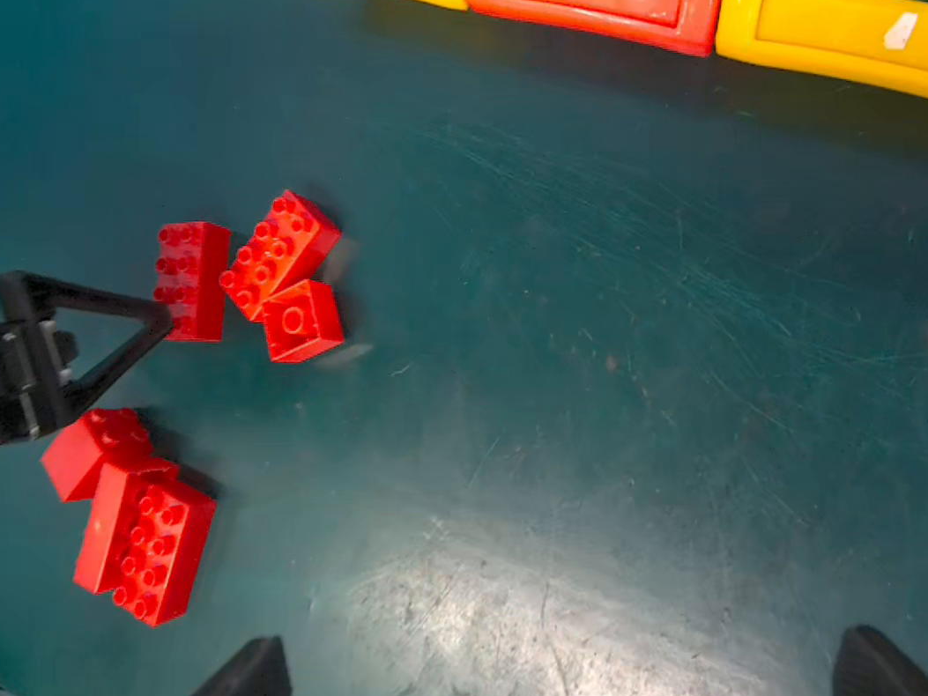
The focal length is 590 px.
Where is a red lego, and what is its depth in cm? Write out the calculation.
Pixel: (192, 262)
Edge pixels: (185, 340), (195, 222)
Apparent size = √((195 − 185)² + (340 − 222)²) = 118 px
Physical size ≈ 6.2 cm
Distance = focal length × physical size ÷ apparent size = 590 × 6.2 ÷ 118 = 31.0 cm
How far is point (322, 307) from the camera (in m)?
0.31
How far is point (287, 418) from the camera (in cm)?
32.7
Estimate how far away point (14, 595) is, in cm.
38.0
